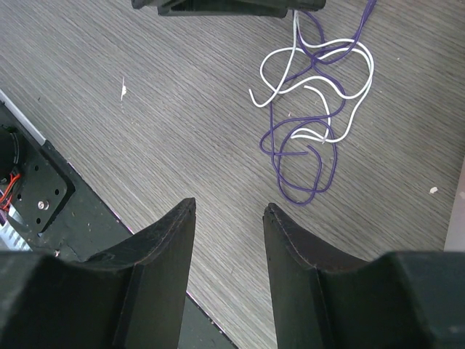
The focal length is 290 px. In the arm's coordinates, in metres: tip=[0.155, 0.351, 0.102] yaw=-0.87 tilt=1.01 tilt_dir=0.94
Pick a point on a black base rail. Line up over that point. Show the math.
Black base rail: pixel (29, 189)
Where the gripper would land: (267, 205)
Error right in the image ≈ -0.262 m
Error up in the image ≈ 0.015 m
Image right, in the arm's axes = (cos(yaw), sin(yaw)) = (cos(-0.87), sin(-0.87)) = (0.645, -0.764)
Image up, in the arm's axes = (-sin(yaw), cos(yaw)) = (0.764, 0.645)
Move = error right × image right + error up × image up = -0.262 × (0.645, -0.764) + 0.015 × (0.764, 0.645) = (-0.158, 0.210) m
New position = tip + move = (0.155, 0.351) + (-0.158, 0.210) = (-0.003, 0.561) m
Length of the move = √((-0.158)² + 0.210²) = 0.263 m
Already lined up (within 0.02 m)? 0.263 ≥ 0.02, so no
